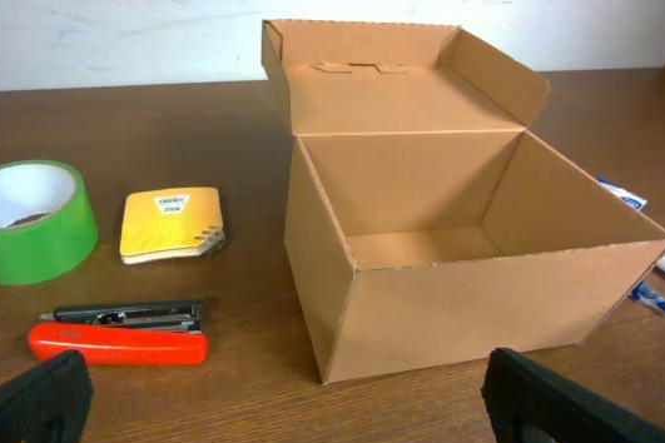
nearest fingertip candidate the yellow spiral notebook vs the orange handle: orange handle
measured fingertip distance to the tape roll (centimetres): 33.4
